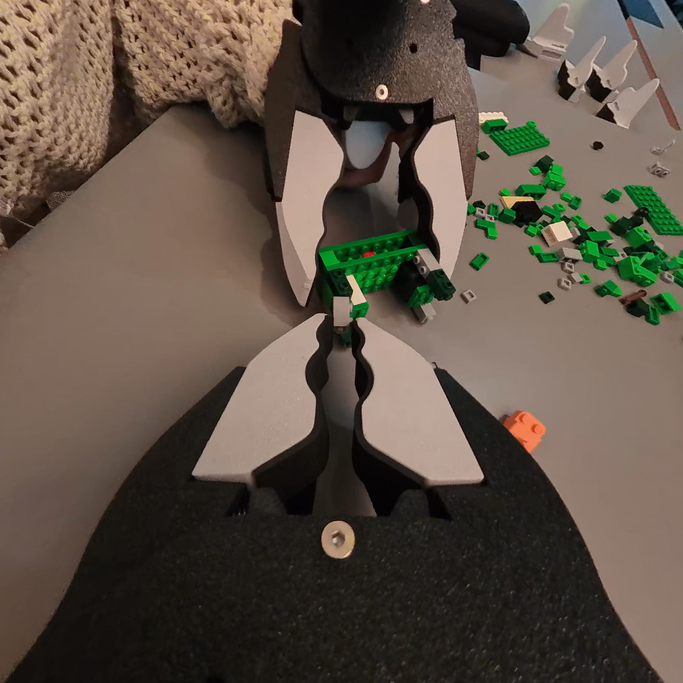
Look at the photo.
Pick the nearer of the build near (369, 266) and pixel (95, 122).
The build near (369, 266).
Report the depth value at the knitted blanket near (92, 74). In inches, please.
7.4in.
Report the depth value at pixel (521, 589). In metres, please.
0.044m.
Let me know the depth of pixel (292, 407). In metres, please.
0.080m.
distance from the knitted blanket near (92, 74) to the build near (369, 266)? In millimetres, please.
226mm.
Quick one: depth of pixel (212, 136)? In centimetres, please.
22.6cm.
